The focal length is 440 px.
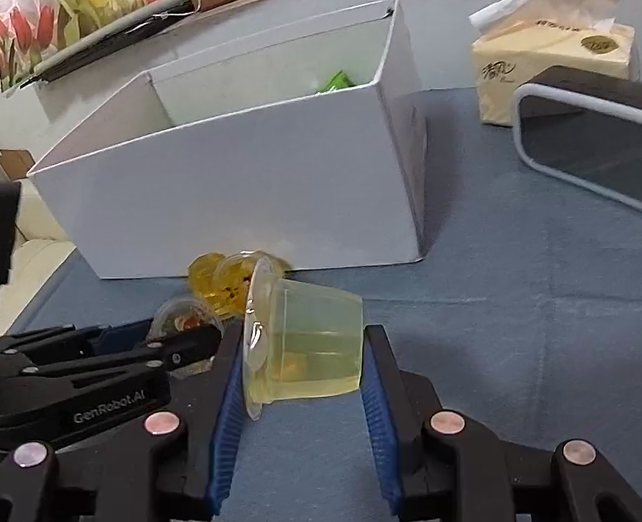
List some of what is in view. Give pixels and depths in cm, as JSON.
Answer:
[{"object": "tissue box", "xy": [554, 60], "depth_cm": 27.3}]

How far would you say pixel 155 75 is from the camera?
17.02 inches

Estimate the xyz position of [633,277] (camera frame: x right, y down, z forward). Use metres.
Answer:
(0.178, 0.013, 0.207)

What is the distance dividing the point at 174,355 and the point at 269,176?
110 millimetres

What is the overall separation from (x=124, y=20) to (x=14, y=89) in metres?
0.383

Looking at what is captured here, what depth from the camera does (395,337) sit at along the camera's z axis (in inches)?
9.36

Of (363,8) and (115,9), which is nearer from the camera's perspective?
(363,8)

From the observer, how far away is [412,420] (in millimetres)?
82

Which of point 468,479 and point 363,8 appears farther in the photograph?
point 363,8

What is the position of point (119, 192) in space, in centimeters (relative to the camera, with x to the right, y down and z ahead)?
(-13.9, -4.6, 28.0)

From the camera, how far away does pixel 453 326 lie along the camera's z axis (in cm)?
23.0

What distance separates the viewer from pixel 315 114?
21.1cm

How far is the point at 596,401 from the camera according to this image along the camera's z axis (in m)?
0.171

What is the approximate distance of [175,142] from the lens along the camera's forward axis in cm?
24.0

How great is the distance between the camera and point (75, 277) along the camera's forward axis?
1.270 feet

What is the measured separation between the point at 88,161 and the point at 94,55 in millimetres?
585

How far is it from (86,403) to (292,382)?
8.4 centimetres

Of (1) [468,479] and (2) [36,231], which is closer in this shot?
(1) [468,479]
